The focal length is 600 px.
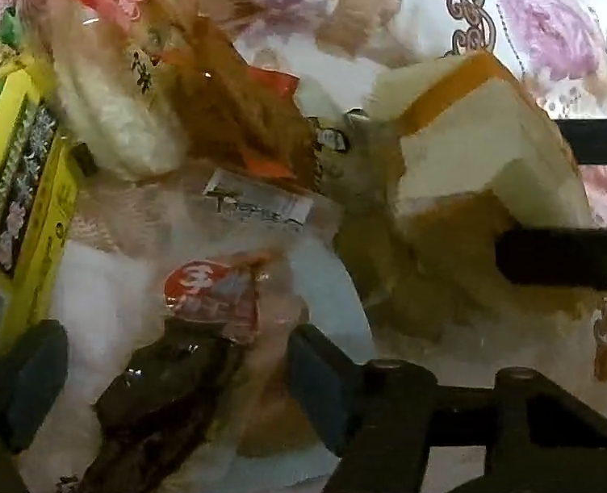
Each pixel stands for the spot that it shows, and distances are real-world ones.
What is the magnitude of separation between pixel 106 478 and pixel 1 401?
5.4 centimetres

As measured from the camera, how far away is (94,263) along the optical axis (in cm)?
17.4

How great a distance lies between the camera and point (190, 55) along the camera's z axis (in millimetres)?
176

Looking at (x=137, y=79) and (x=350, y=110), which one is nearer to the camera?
(x=137, y=79)

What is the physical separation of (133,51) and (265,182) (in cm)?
5.8

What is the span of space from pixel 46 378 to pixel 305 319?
8.8 centimetres

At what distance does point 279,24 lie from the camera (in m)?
0.24

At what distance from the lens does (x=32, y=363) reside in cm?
10.6

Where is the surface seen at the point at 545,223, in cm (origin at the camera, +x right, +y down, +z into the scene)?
(7.6, -0.6, 17.7)

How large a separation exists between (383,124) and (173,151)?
6.3 cm

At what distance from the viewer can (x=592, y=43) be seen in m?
0.34

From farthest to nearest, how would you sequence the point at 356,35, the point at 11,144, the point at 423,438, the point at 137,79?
the point at 356,35 > the point at 137,79 > the point at 11,144 > the point at 423,438

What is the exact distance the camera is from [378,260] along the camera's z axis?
0.20 m

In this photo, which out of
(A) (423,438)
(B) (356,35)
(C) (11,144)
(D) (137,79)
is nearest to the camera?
(A) (423,438)

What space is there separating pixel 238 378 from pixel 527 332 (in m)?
0.14

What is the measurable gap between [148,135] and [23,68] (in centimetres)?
4.0

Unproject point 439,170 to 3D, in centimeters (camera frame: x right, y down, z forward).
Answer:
(3.7, -2.0, 16.0)

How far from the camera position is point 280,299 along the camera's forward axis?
182 millimetres

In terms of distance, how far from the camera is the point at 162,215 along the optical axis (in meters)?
0.19

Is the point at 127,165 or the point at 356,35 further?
the point at 356,35

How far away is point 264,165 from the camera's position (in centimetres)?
19.1

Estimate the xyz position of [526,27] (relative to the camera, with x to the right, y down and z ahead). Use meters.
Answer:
(0.133, -0.120, 0.315)

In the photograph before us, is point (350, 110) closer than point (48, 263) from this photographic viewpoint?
No
